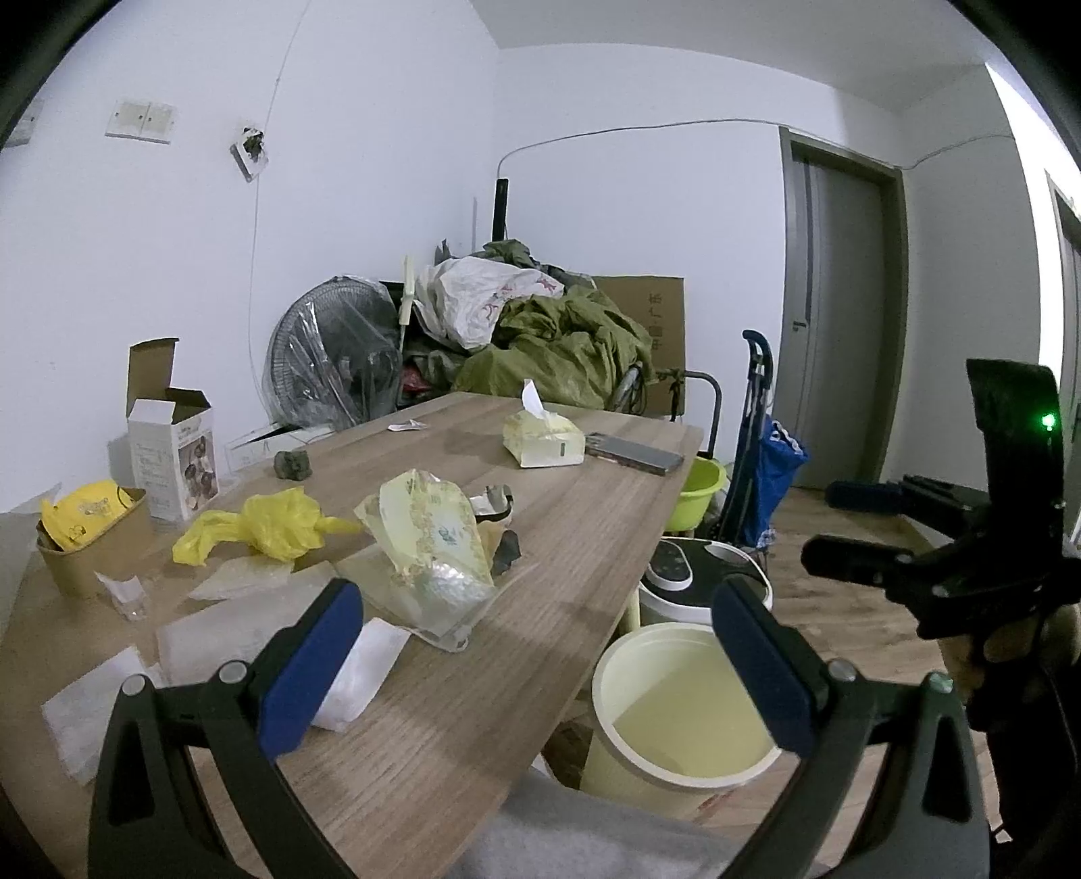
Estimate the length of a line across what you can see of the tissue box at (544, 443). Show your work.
Real span ≈ 7.2 cm
Endpoints: (544, 414), (544, 466)
Span in pixels = 466 - 414 = 52 px
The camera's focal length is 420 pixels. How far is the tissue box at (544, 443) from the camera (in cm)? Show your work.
Depth = focal length * real span / span in pixels = 420 * 7.2 / 52 = 58.2 cm
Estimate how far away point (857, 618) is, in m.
1.143
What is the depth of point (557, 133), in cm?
179.3
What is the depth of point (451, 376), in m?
1.079
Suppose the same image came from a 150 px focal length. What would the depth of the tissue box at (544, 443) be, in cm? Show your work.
Depth = focal length * real span / span in pixels = 150 * 7.2 / 52 = 20.8 cm
